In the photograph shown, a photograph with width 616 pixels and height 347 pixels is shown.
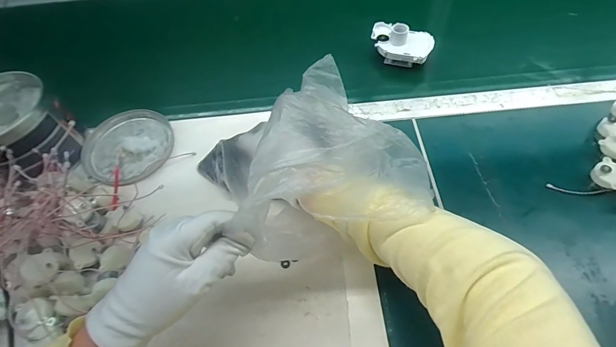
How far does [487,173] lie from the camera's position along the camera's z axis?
0.435 m

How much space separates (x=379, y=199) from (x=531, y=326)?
0.139 metres

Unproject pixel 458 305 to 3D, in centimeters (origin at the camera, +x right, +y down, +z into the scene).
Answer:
(10.9, 9.5, 24.1)

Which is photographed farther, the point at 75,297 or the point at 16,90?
the point at 16,90

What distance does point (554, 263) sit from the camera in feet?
1.208

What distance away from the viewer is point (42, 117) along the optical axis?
0.418m

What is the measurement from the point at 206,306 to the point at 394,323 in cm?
20.0

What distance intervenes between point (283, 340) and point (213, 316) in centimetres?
7.7

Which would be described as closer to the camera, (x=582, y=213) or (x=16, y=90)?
(x=582, y=213)

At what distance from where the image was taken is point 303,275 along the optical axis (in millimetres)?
377

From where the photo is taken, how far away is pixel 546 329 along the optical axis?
0.197m

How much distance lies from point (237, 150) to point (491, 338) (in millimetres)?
338

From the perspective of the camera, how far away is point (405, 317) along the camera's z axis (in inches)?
14.11

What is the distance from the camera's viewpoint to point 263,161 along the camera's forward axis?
0.980ft

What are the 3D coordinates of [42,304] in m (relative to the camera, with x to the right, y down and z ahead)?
(-0.281, 0.138, 0.352)

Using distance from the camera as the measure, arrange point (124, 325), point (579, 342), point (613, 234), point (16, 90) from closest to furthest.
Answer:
1. point (579, 342)
2. point (124, 325)
3. point (613, 234)
4. point (16, 90)

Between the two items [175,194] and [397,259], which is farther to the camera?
[175,194]

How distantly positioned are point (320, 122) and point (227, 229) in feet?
0.407

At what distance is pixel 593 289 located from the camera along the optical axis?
353 millimetres

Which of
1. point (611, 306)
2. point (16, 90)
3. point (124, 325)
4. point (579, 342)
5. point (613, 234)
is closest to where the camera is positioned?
point (579, 342)

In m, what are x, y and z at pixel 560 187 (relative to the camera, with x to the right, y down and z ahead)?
(0.313, 0.018, 0.414)

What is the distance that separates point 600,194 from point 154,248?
1.641 feet

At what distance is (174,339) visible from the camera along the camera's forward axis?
345 millimetres
